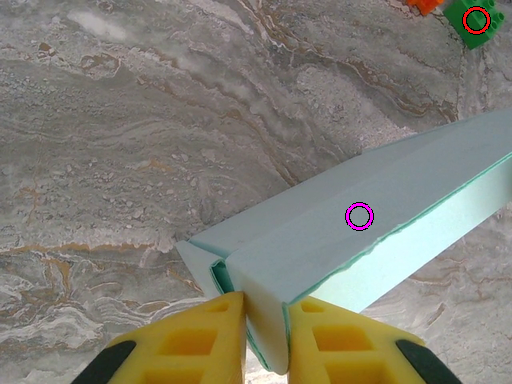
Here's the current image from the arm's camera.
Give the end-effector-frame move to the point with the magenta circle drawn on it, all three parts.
In gripper coordinates, the offset from the fingertips to the point with the magenta circle drawn on it is 2.9 centimeters to the right, 2.4 centimeters up and 1.5 centimeters forward.

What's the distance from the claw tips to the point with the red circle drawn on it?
The point with the red circle drawn on it is located 33.8 centimeters from the end effector's fingertips.

